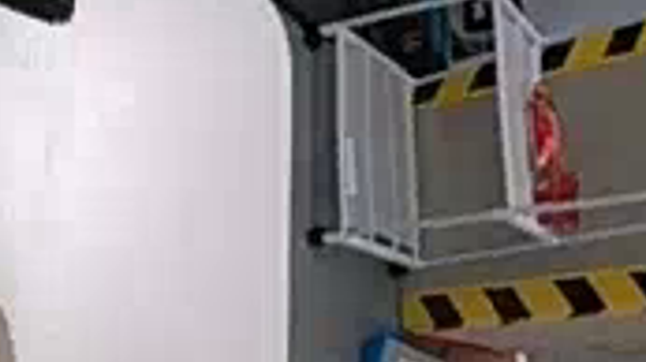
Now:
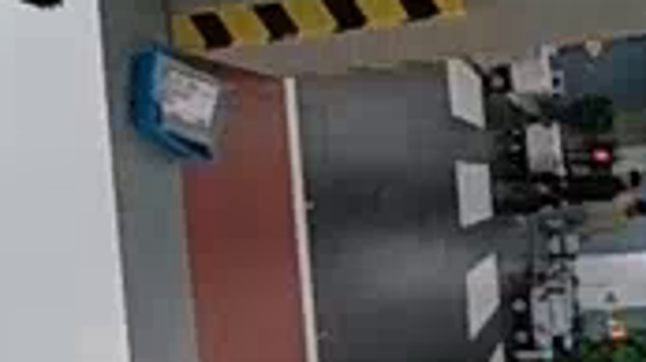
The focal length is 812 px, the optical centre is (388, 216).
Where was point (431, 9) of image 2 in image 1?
out of view
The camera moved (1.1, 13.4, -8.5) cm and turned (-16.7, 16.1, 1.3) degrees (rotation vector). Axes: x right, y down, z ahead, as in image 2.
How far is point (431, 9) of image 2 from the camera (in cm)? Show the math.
Same point in image 1: out of view, so can't triangulate
Estimated depth ≈ 202.4 cm
